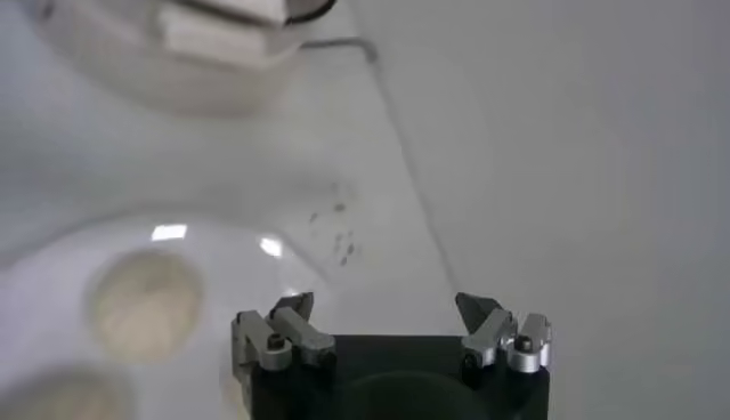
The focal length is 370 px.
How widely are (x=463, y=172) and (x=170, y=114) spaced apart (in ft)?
1.202

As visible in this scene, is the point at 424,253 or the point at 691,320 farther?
the point at 424,253

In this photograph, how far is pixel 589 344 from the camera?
39.0 cm

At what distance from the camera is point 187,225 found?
34.3cm

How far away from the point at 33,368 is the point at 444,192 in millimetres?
459

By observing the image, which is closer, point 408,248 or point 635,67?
point 635,67

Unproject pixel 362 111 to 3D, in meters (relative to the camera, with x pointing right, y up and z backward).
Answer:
(-0.010, 0.136, -0.506)

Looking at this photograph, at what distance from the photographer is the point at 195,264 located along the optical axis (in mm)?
339

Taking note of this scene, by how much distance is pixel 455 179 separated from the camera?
1.759 ft

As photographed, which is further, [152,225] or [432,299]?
[432,299]

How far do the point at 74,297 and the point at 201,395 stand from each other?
126mm

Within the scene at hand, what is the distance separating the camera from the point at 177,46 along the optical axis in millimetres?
394

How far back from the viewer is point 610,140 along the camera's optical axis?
36.7cm

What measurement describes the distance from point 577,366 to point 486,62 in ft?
1.235

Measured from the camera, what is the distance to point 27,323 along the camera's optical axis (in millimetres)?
265

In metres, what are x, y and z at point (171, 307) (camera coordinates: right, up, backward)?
(-0.170, -0.082, -0.319)

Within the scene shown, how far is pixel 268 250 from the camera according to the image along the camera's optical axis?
1.240 ft

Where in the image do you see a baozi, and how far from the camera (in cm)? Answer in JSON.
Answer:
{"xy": [145, 301], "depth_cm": 31.0}
